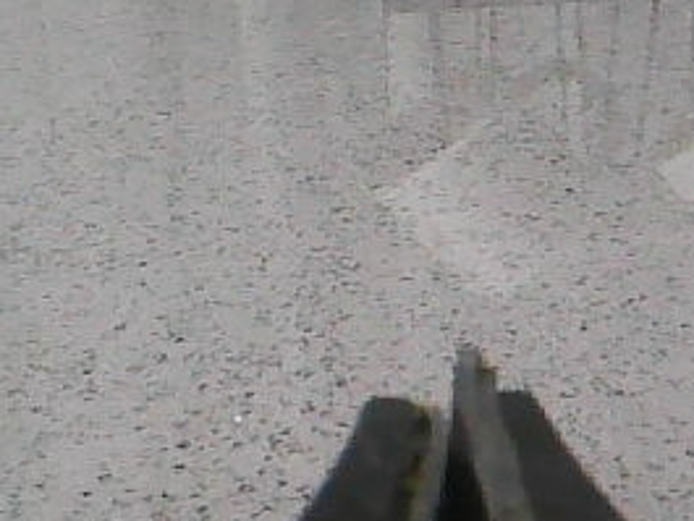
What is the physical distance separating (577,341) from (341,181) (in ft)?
0.381

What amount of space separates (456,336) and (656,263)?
0.061 m

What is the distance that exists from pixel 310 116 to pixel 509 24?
4.74 inches

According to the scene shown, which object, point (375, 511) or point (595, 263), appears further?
point (595, 263)

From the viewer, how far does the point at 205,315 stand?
1.055ft

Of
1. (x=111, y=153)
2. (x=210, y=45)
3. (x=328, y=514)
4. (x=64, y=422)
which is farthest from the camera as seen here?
(x=210, y=45)

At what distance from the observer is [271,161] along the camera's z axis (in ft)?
1.337

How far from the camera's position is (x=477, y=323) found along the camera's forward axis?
0.307m

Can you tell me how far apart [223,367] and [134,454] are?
0.035 metres

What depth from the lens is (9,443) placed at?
279mm

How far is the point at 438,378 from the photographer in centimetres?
29.6

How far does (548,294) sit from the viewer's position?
317 mm

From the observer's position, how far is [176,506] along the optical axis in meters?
0.255

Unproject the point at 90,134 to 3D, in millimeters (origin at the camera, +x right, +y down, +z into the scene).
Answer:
(-86, -42, 438)

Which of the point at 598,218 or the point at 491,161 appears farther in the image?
the point at 491,161

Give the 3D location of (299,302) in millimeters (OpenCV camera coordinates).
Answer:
(-12, 10, 323)

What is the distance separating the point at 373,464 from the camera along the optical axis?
105 millimetres

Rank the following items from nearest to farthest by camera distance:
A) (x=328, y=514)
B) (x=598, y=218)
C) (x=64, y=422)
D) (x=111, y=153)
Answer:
1. (x=328, y=514)
2. (x=64, y=422)
3. (x=598, y=218)
4. (x=111, y=153)

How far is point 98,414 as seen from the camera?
28.5cm

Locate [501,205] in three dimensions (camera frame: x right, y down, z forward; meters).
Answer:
(0.044, -0.016, 0.365)

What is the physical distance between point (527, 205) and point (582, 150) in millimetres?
43

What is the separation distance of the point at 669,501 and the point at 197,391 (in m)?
0.107

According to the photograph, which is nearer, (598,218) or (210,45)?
(598,218)
